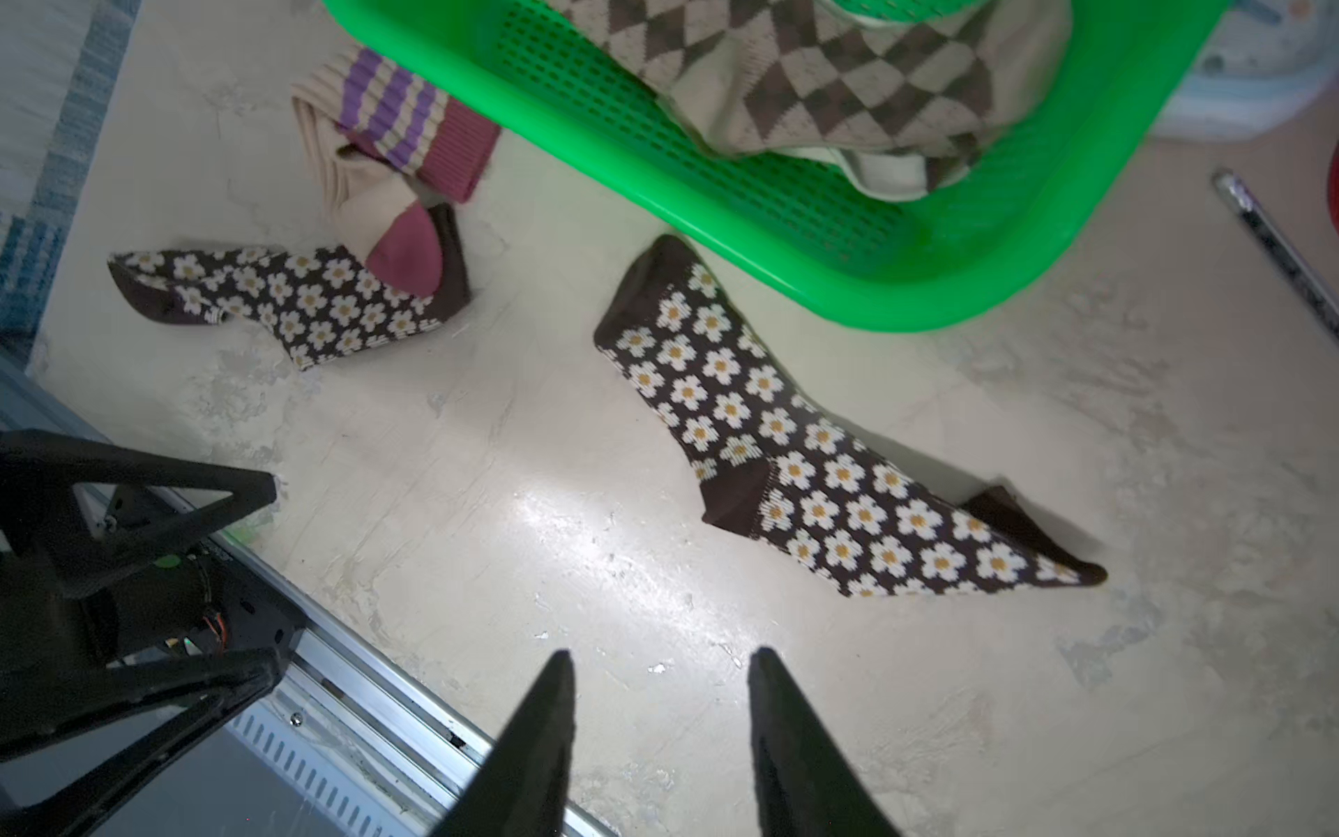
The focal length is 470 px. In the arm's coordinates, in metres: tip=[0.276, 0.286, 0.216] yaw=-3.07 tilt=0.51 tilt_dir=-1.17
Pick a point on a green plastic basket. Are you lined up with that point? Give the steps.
Green plastic basket: pixel (943, 312)
Spot straight below the gripper: (721, 508)
Offset right in the picture ≈ 0.090 m
Offset up in the picture ≈ 0.090 m
Picture right, in the arm's axes = (cos(yaw), sin(yaw)) = (cos(-3.07), sin(-3.07)) = (-0.997, -0.072)
Picture up, in the arm's axes = (-sin(yaw), cos(yaw)) = (0.072, -0.997)
Move = offset right × picture right + offset up × picture up = 0.090 × (-0.997, -0.072) + 0.090 × (0.072, -0.997) = (-0.083, -0.096) m
Target = tip + move = (0.276, 0.286) + (-0.083, -0.096) = (0.193, 0.190) m
Distance to move = √((-0.083)² + (-0.096)²) = 0.127 m
Lined up (within 0.02 m)? 0.127 ≥ 0.02, so no
